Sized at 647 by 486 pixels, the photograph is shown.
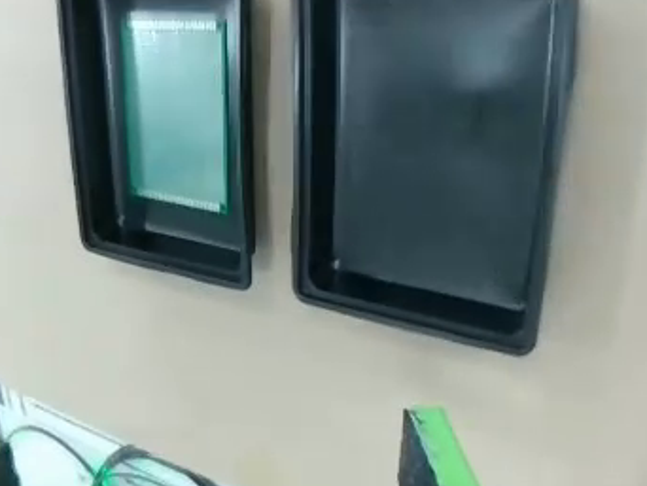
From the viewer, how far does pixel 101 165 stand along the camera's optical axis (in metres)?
0.44

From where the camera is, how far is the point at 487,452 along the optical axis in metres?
0.40

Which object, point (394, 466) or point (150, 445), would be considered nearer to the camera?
point (394, 466)

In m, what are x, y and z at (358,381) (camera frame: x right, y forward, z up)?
(0.023, 0.425, -0.086)

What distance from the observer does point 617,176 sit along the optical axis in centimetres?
31.4

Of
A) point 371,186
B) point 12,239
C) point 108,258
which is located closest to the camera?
point 371,186

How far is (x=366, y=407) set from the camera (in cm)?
42.9

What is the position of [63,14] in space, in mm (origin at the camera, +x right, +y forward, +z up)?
(-160, 392, 146)

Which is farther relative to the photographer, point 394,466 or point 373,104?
point 394,466

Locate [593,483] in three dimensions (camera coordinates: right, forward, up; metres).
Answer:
(0.164, 0.371, -0.140)

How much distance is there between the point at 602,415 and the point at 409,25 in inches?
9.24

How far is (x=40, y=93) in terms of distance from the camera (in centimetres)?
46.4

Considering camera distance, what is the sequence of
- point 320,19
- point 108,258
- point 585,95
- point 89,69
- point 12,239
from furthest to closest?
point 12,239, point 108,258, point 89,69, point 320,19, point 585,95

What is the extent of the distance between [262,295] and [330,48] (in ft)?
0.55

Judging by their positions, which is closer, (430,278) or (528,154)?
(528,154)

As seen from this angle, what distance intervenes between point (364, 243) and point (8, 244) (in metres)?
0.33

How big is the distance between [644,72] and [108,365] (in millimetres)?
443

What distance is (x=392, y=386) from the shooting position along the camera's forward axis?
41.3 cm

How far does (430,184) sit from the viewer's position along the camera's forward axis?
0.36m

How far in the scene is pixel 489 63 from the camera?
0.32 m

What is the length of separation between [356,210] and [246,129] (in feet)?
0.25

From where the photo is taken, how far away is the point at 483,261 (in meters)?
0.36

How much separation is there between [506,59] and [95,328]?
1.230ft
